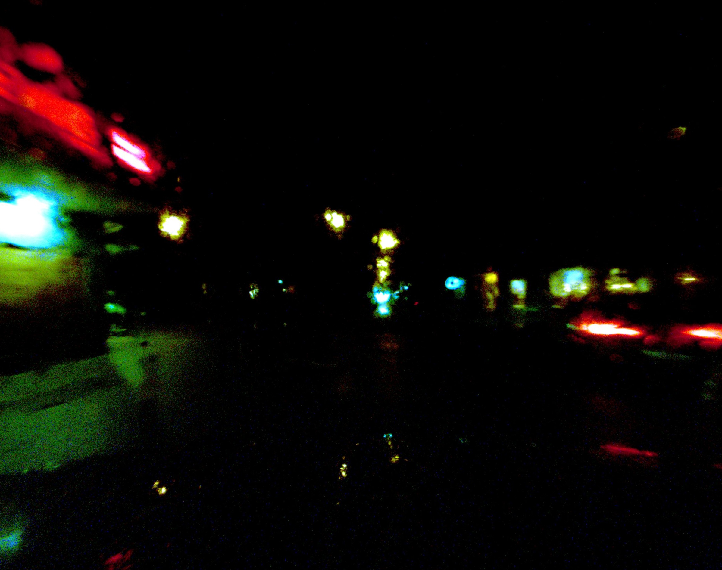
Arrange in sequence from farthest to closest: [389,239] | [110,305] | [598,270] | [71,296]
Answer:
[389,239] → [598,270] → [110,305] → [71,296]

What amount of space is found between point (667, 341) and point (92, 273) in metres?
11.3

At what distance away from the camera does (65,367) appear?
18.8 feet

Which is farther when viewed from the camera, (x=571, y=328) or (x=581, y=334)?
(x=571, y=328)

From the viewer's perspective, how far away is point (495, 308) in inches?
893

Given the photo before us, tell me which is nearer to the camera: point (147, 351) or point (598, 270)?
point (147, 351)

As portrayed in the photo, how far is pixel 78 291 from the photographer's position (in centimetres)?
611

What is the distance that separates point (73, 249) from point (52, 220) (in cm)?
69

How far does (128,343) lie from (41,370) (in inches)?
117

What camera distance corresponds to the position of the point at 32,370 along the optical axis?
17.0 ft

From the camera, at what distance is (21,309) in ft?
16.8

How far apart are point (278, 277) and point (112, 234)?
84.6ft

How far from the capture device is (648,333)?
4.31 metres

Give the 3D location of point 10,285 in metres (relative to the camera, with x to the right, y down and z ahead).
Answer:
(-6.59, 0.02, 4.97)

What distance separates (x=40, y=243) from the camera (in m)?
5.44

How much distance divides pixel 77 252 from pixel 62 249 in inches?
12.1

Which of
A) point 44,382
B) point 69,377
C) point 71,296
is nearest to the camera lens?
point 44,382

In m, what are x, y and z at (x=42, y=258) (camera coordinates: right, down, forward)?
(-6.55, -0.54, 5.46)

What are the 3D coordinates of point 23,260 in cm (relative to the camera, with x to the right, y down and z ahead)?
(-658, -48, 518)

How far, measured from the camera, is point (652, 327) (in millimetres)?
4312

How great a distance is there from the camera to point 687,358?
4.07m

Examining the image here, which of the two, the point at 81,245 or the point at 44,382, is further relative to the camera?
the point at 81,245

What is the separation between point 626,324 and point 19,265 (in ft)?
36.1
